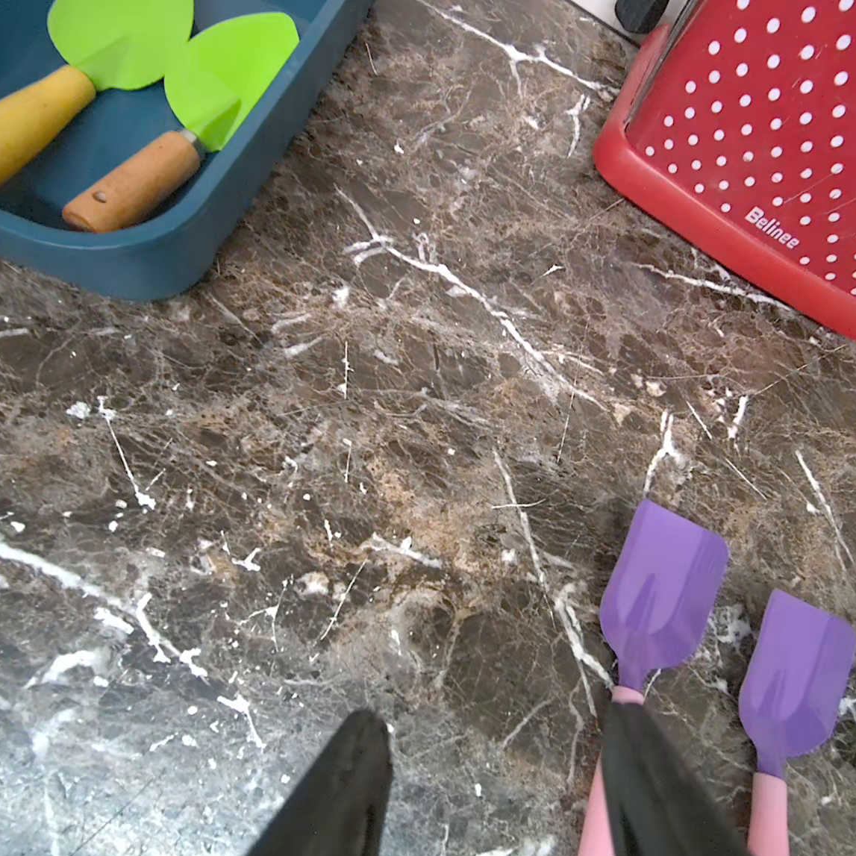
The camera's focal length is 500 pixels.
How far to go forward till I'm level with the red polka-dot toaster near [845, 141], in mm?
Approximately 293 mm.
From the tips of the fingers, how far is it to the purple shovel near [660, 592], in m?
Approximately 0.23 m.
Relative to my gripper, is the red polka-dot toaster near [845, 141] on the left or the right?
Right.
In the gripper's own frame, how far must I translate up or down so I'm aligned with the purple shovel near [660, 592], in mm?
Down: 119 mm.
